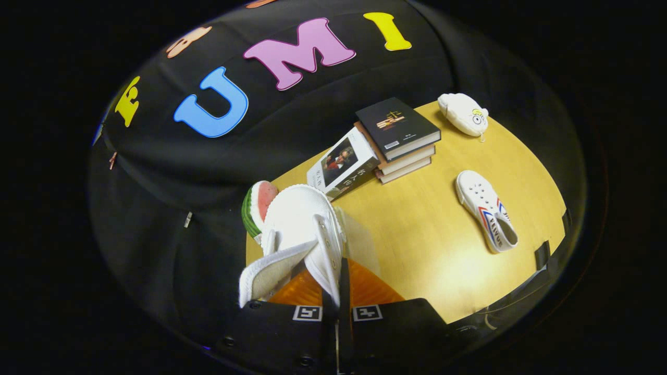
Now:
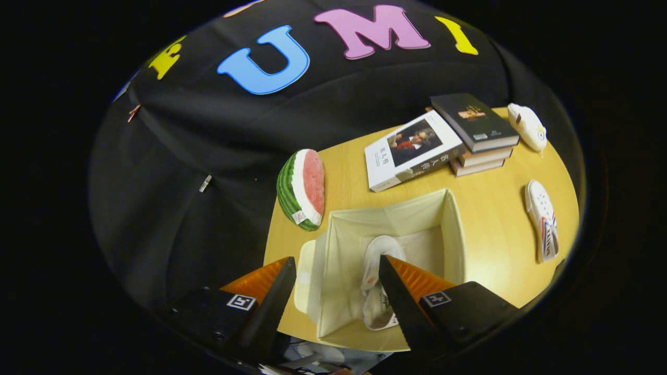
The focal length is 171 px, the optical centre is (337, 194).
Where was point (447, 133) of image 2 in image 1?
[363, 148]
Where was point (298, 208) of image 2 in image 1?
[258, 232]
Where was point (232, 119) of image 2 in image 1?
[197, 160]
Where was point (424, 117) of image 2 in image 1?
[347, 136]
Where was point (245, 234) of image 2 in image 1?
[230, 258]
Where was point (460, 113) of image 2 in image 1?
[379, 124]
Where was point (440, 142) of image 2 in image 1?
[356, 159]
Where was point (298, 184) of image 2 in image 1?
[255, 213]
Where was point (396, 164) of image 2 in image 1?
[326, 185]
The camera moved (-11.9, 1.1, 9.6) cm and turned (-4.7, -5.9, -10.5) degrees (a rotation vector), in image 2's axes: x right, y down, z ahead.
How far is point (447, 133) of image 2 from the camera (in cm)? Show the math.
Match in image 1: (363, 148)
Lens distortion: too large to triangulate
Depth ≈ 31.5 cm
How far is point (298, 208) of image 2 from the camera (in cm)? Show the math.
Match in image 1: (258, 232)
Lens distortion: too large to triangulate
Depth ≈ 45.3 cm
